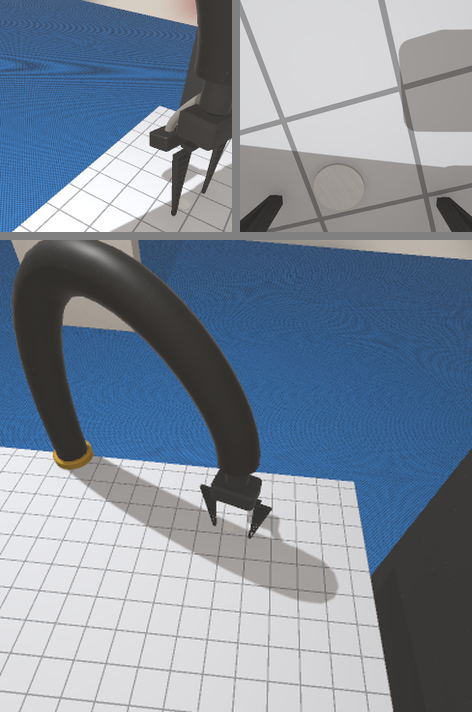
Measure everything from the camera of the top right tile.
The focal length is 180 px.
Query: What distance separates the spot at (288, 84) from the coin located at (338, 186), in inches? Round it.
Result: 2 inches.
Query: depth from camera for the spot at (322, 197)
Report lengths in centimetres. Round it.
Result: 9 centimetres.
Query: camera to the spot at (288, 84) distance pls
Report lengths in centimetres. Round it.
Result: 8 centimetres.
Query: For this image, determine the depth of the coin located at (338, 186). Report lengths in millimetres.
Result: 86 millimetres.
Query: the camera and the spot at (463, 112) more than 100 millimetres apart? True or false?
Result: False.
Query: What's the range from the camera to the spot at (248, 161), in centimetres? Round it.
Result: 9 centimetres.
